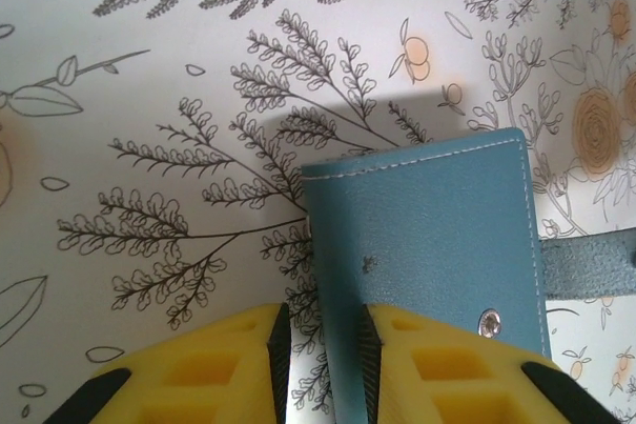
To center on the card holder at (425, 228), the arm must translate right.
In the wrist camera frame, the gripper points at the card holder by going up.
From where the picture was taken, the card holder is about 10.1 centimetres away.
